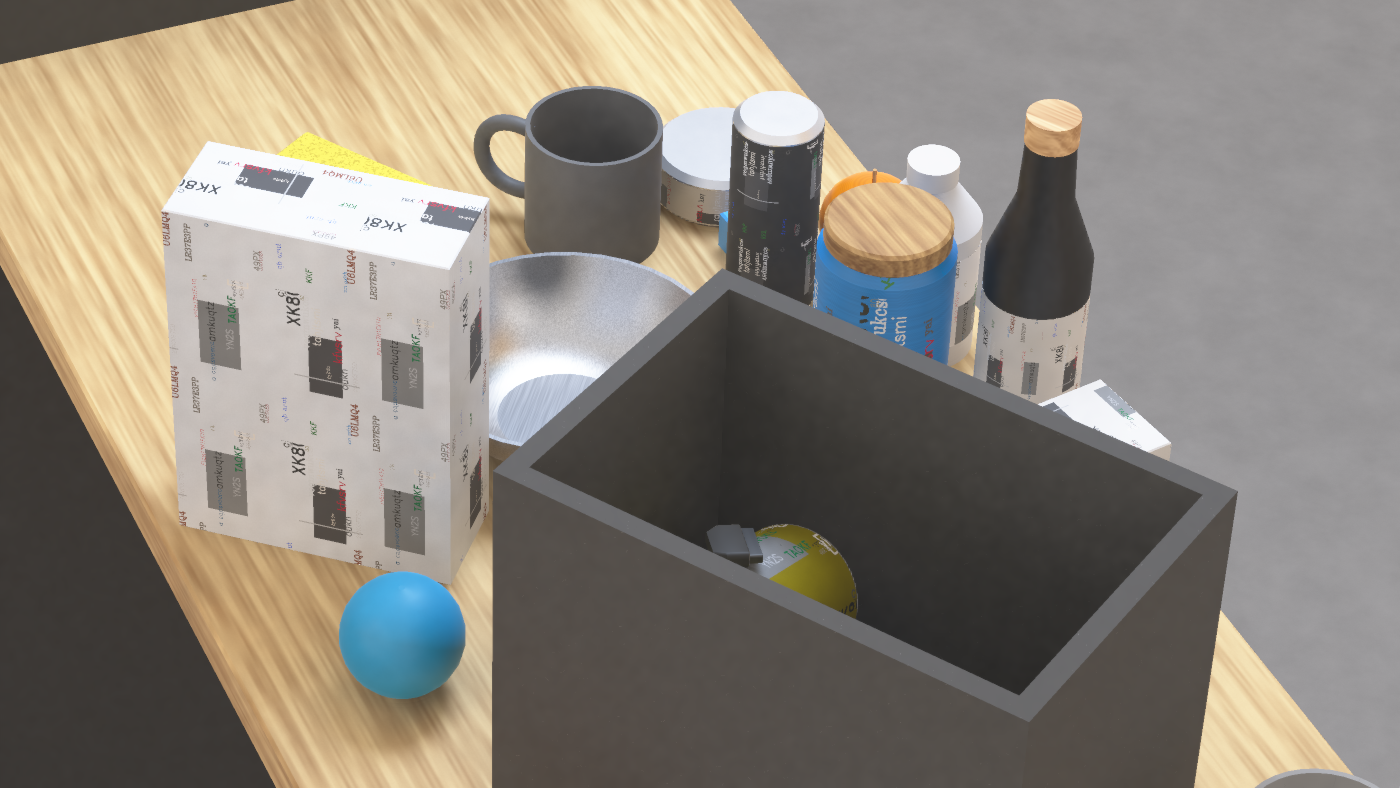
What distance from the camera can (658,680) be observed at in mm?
2055

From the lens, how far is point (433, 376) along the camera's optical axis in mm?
2219

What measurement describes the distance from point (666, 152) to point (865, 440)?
1.485 feet

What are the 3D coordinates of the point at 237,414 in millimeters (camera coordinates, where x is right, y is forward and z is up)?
(-248, 2276, -11)

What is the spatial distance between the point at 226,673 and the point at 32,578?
0.714 metres

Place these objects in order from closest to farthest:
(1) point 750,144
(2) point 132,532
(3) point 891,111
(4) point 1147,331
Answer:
(1) point 750,144 < (2) point 132,532 < (4) point 1147,331 < (3) point 891,111

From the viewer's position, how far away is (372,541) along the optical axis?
230.4cm

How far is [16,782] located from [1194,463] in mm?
1196

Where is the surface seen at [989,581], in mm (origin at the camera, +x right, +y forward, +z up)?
(148, 2164, -96)

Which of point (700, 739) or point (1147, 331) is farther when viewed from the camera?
point (1147, 331)

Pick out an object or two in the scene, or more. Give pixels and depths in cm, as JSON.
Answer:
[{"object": "plug", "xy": [734, 544], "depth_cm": 212.3}, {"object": "bottle", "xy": [1038, 268], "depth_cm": 230.4}]

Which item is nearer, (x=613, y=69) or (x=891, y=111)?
(x=613, y=69)

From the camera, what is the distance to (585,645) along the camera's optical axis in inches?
81.61

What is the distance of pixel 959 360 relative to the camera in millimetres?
2475

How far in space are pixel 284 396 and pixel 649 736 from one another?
12.30 inches

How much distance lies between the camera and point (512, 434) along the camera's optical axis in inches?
94.64

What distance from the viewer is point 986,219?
404.5 cm

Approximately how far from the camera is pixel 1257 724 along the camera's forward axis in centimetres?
224.4
